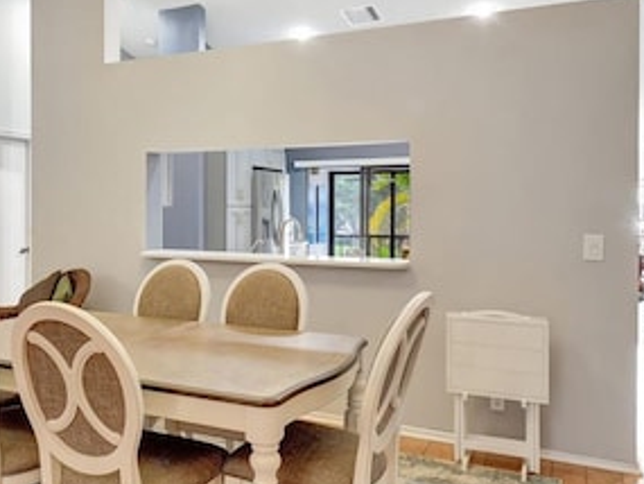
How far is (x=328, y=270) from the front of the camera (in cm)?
391

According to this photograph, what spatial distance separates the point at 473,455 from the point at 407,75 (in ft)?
6.68

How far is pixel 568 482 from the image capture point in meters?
3.22

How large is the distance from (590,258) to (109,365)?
2543mm

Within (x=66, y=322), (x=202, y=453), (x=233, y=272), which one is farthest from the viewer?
(x=233, y=272)

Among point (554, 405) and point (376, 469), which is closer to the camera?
point (376, 469)

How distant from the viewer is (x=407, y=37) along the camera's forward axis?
369cm

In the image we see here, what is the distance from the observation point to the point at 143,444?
2137mm

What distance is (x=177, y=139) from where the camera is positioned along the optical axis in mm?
4200

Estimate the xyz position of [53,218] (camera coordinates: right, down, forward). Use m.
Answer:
(-1.95, -0.17, 4.56)

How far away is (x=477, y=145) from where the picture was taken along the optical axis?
3597 mm

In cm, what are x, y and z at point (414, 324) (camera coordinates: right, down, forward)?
(27, 25, 205)

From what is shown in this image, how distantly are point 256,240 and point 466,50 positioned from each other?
409 centimetres

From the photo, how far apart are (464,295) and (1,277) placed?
13.8 ft

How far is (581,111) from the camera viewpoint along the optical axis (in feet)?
11.1

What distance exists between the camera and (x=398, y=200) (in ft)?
19.9

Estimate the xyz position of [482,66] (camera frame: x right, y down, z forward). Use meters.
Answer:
(0.81, -0.91, 3.56)

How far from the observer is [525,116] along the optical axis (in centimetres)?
350

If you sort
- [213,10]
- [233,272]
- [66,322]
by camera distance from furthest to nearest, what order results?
[213,10] > [233,272] > [66,322]

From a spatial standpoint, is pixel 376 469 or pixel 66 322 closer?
pixel 66 322

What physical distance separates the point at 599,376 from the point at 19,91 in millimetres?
5242

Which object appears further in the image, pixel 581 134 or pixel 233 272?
pixel 233 272

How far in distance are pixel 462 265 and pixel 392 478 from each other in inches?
64.9
